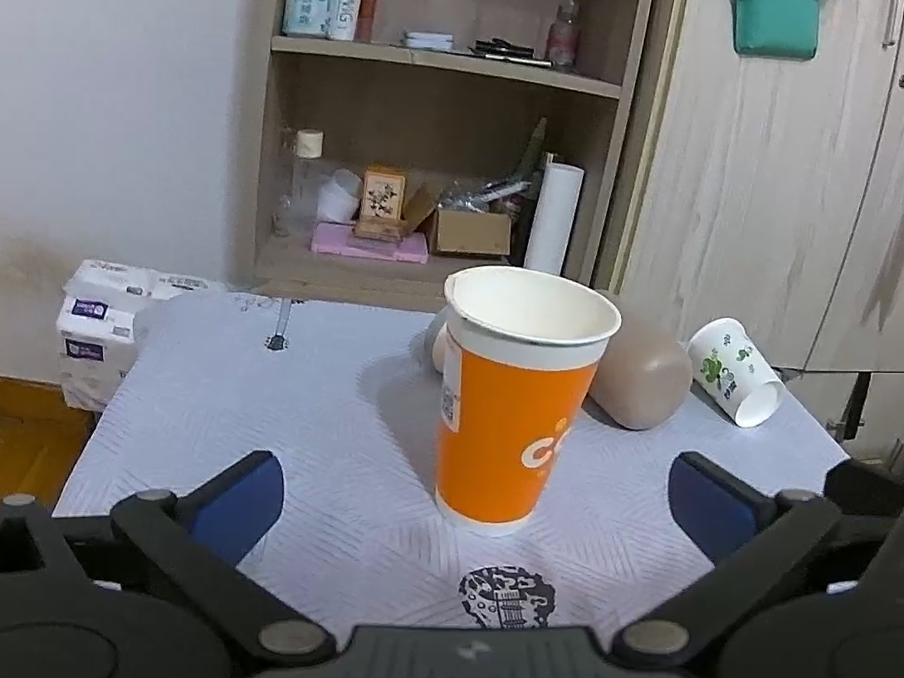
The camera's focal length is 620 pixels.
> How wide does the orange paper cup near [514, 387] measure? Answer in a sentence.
The width across the orange paper cup near [514, 387] works out to 7.3 centimeters.
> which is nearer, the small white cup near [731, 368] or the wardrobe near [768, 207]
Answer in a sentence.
Comparing the small white cup near [731, 368] with the wardrobe near [768, 207], the nearer to the camera is the small white cup.
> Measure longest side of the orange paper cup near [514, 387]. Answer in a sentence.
Tip to tip, the orange paper cup near [514, 387] measures about 14.9 centimeters.
